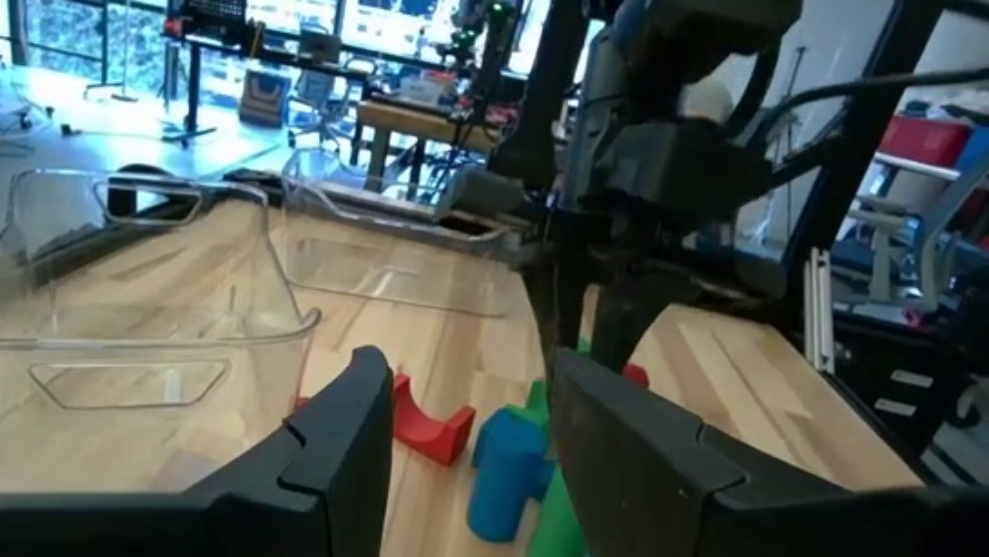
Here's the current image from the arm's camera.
Query: Looking at the picture, is the green cylinder at (558, 537) down or up from the blue cylinder at (512, 443)? Just say which.
Result: Down.
Query: Is the blue cylinder at (512, 443) less than 7 cm wide from edge to edge? Yes or no?
Result: Yes.
